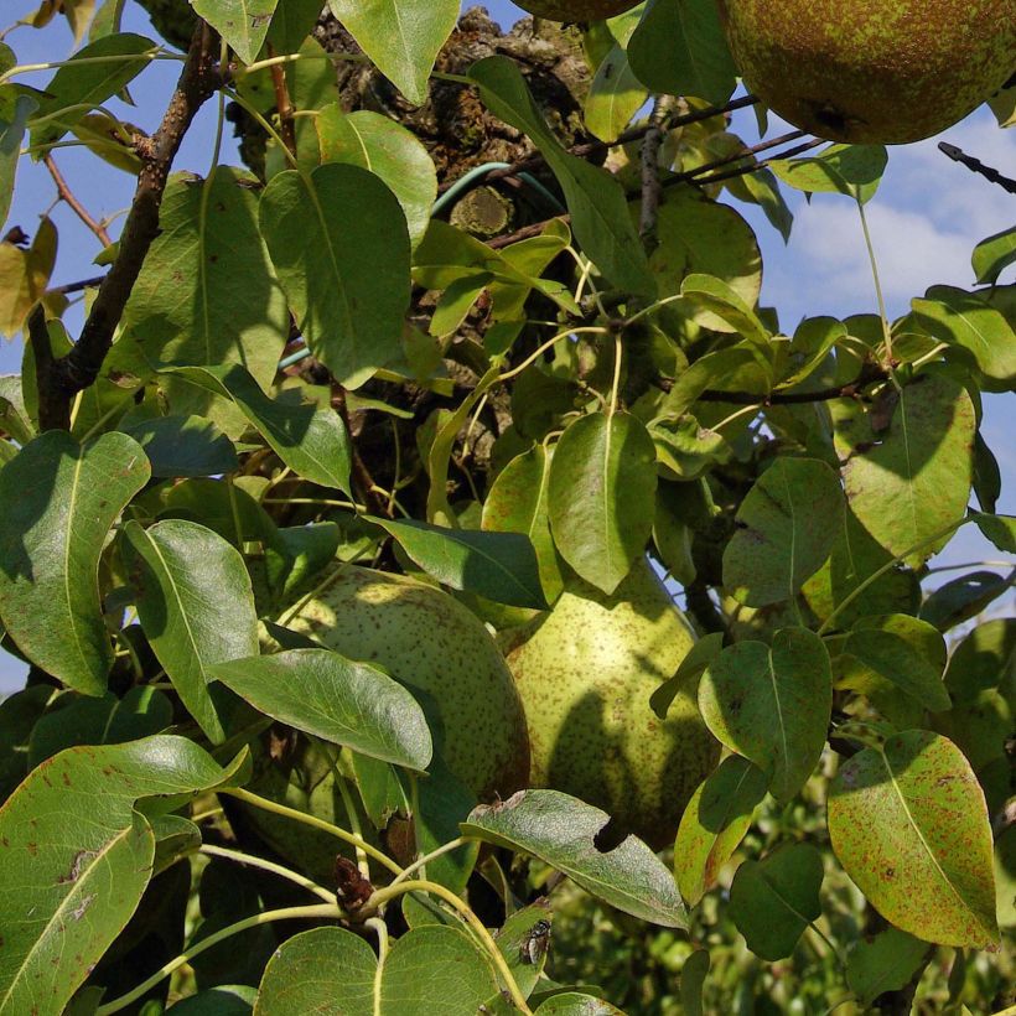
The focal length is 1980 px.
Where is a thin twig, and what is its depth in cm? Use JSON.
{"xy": [133, 237], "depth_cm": 55.0}
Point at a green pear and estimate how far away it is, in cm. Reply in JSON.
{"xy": [611, 704], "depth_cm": 67.7}
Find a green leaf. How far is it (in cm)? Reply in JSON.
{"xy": [210, 290], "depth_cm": 61.2}
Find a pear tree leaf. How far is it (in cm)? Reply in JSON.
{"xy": [574, 180], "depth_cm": 59.2}
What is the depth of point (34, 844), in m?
0.486
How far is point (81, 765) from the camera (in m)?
0.498
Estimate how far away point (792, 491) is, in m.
0.636
